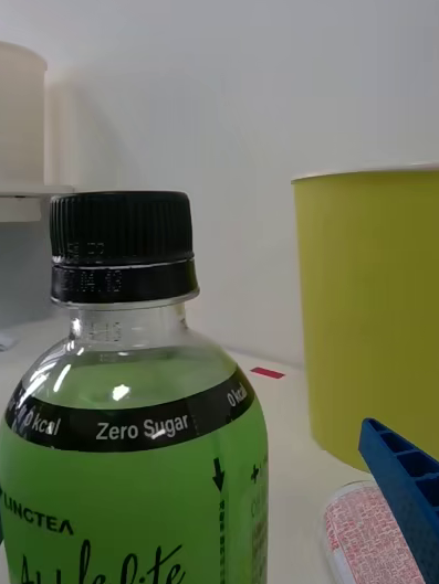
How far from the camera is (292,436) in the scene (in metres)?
0.40

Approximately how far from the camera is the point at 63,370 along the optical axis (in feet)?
0.28

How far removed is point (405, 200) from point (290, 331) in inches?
13.59

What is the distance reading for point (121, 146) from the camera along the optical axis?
2.479 ft

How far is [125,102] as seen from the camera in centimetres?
73.0

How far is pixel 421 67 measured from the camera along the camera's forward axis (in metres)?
0.43

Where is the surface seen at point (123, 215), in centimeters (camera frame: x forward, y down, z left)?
(8.2, -1.4, 1.8)

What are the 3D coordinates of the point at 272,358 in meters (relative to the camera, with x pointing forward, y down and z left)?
(0.624, 0.096, -0.076)

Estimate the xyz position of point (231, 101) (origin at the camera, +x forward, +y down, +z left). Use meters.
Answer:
(0.591, -0.256, -0.016)

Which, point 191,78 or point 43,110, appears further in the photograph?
point 43,110

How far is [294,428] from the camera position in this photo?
414 mm

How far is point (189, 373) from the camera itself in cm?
8.6

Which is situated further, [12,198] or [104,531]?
[12,198]

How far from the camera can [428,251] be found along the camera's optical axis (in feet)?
0.92

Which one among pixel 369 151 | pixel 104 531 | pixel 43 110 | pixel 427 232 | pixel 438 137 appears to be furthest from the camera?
pixel 43 110

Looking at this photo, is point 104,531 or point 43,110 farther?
point 43,110

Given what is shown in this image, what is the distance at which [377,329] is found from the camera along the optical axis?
31.2cm

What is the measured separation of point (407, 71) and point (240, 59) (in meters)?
0.22

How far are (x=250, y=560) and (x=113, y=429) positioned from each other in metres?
0.04

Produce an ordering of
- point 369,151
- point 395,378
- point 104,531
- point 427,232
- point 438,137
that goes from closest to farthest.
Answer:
point 104,531, point 427,232, point 395,378, point 438,137, point 369,151

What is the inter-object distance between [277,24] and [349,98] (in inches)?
5.46

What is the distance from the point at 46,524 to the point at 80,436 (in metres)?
0.02

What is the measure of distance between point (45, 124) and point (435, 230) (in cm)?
83.1
